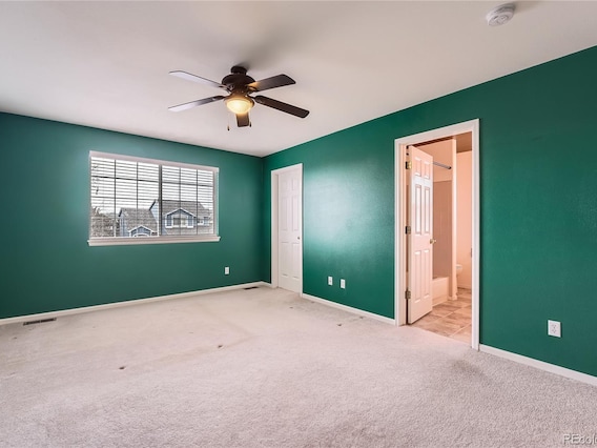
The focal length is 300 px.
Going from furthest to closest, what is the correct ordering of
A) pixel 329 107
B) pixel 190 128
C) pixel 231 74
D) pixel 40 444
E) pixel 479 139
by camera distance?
pixel 190 128 > pixel 329 107 > pixel 479 139 > pixel 231 74 > pixel 40 444

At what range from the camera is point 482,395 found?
2.10 meters

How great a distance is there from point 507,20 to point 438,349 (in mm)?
2649

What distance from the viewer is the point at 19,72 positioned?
8.41 ft

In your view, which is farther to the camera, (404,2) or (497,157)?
(497,157)

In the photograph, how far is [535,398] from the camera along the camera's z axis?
6.83 ft

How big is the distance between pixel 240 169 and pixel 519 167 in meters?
4.23

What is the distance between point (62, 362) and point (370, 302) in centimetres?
322

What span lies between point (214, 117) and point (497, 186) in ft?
10.1

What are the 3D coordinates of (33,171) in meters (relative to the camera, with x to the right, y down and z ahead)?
(-3.30, -0.65, 3.69)

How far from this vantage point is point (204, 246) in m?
5.11

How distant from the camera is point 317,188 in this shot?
463 cm

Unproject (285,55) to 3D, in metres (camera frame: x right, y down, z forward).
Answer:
(-0.10, -1.29, 2.30)

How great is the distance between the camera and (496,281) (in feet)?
9.05

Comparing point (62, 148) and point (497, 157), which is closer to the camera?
point (497, 157)

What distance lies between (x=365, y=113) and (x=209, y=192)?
9.90 feet

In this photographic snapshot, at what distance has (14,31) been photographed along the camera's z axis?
200cm

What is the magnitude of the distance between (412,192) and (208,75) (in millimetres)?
2540

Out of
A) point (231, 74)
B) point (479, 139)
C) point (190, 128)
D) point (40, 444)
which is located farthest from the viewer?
point (190, 128)

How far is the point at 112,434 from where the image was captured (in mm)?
1678

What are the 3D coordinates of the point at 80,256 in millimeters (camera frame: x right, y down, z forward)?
(-2935, 429, 4004)

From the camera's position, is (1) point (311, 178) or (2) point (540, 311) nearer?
(2) point (540, 311)

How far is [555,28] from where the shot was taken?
203 centimetres
